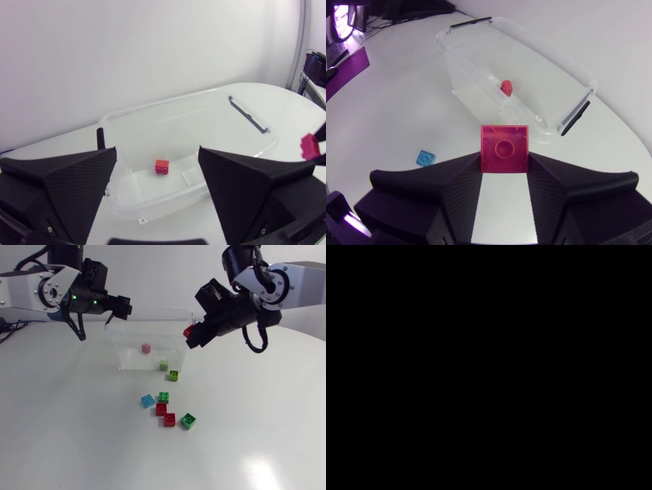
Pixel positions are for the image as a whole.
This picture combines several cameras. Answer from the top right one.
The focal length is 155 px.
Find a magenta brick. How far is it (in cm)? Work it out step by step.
Position in the image: (505, 148)
Endpoints: (504, 125), (504, 172)
Size in the image = 172 - 125 = 47 px
True size: about 3.2 cm
Depth = focal length * true size / size in the image = 155 * 3.2 / 47 = 10.6 cm
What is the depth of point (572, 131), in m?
0.396
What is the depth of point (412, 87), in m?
0.381
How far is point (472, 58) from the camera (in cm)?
36.1
